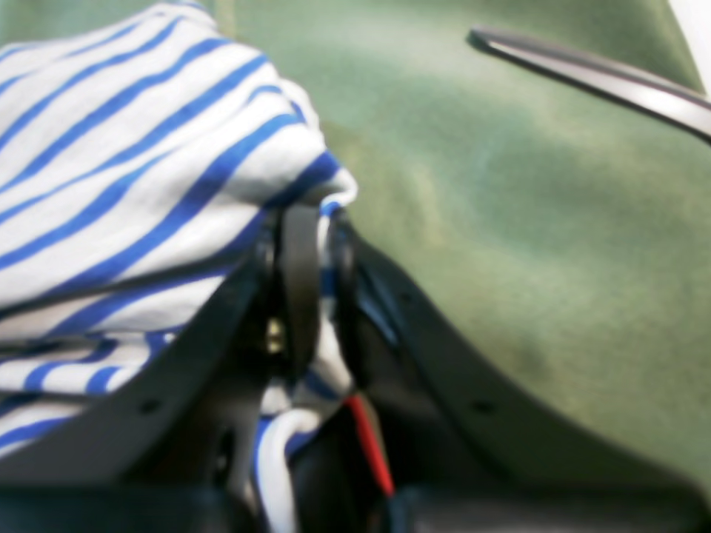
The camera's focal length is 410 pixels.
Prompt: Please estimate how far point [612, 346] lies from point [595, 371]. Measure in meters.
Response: 0.008 meters

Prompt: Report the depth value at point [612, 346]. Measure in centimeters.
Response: 11.7 centimeters

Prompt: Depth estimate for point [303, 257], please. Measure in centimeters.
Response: 10.2 centimeters

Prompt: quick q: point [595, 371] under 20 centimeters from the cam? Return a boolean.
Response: true

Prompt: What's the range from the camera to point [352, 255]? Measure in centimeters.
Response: 9.9 centimeters

